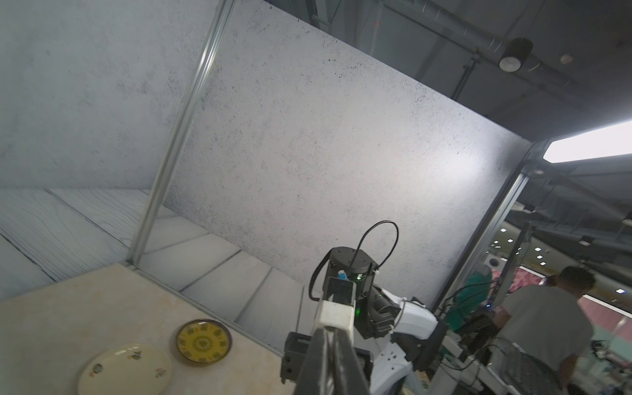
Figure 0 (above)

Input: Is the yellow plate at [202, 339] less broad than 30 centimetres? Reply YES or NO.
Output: YES.
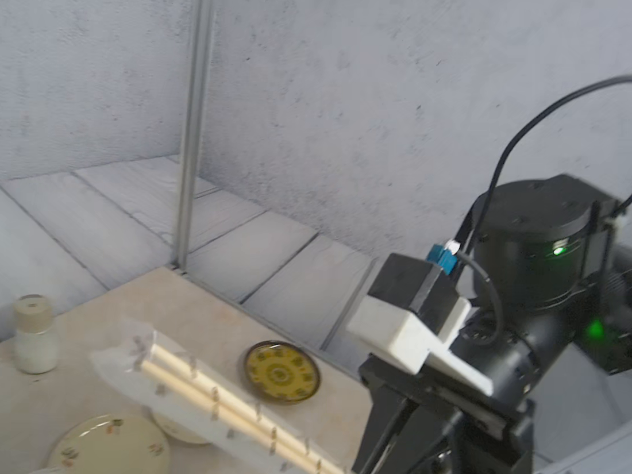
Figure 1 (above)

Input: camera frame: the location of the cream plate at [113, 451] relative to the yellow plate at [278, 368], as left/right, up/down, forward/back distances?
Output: 23.6 centimetres to the left, 6.7 centimetres down, 20.0 centimetres back.
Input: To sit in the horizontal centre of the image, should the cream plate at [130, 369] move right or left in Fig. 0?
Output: Right.
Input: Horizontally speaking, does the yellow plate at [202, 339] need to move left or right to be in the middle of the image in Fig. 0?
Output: Right.
